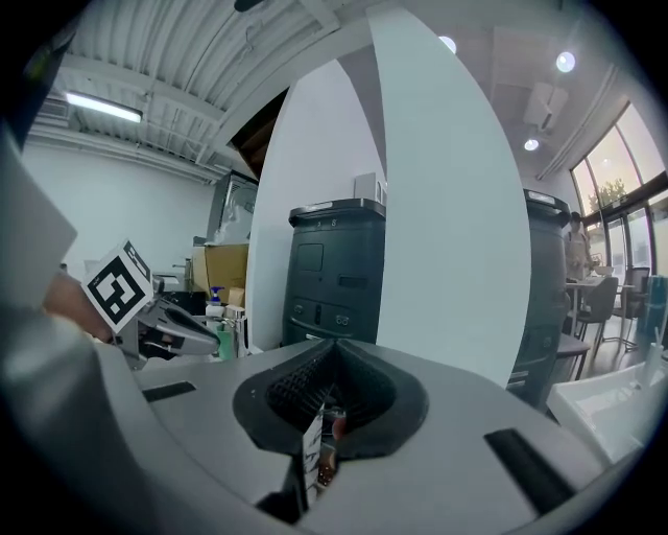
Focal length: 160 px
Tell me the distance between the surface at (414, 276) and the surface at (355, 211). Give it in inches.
~18.3 inches.
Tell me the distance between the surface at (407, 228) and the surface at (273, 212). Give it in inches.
~35.0 inches.
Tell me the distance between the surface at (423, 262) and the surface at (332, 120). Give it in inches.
~74.3 inches.
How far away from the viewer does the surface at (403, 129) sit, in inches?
~8.8 inches.
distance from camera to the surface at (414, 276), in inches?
~8.3 inches.
